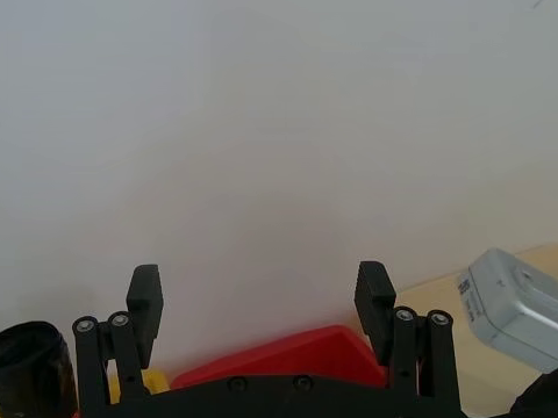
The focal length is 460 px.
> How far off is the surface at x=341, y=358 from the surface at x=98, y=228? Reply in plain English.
Looks like 0.270 m.
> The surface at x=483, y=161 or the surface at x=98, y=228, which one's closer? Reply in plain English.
The surface at x=98, y=228 is closer to the camera.
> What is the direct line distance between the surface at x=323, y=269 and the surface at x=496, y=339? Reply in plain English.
It comes to 0.246 m.
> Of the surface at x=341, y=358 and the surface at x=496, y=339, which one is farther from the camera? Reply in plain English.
The surface at x=341, y=358.
